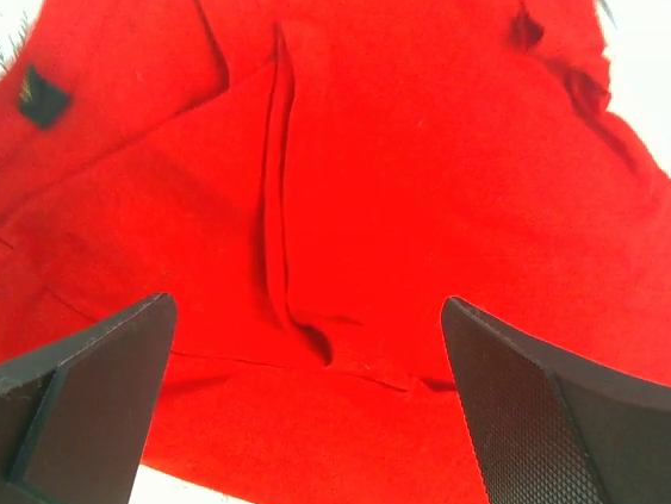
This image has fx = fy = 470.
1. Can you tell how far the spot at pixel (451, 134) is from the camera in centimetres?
25.9 cm
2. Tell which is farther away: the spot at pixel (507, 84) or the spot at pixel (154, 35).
The spot at pixel (507, 84)
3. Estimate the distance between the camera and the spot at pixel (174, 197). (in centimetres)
19.5 cm
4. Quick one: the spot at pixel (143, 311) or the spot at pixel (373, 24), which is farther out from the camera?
The spot at pixel (373, 24)
